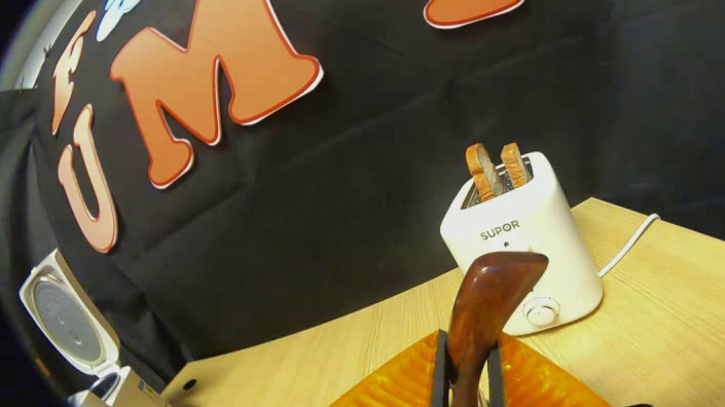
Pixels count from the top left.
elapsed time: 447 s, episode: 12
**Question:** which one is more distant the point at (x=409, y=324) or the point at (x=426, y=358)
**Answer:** the point at (x=409, y=324)

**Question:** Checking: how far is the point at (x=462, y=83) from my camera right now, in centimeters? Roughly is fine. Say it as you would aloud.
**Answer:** forty-one centimetres

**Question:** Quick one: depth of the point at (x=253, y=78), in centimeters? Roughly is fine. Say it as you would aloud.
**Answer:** forty-three centimetres

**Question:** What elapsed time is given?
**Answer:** The elapsed time given is 447 s.

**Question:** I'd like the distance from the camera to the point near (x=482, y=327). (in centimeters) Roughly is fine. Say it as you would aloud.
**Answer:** eleven centimetres

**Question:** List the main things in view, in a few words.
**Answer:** Toaster, bread slices, brown handle-like object, orange gripper fingers, open-lidded white appliance, table, large letters, dark cloth

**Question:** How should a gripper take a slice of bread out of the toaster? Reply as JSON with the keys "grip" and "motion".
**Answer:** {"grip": "pinch the part of the slice sticking out of the slot, gently so the bread isn't crushed", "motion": "pull it out along the direction of the slot without scraping the sides"}

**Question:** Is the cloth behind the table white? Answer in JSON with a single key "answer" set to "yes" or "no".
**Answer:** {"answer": "no"}

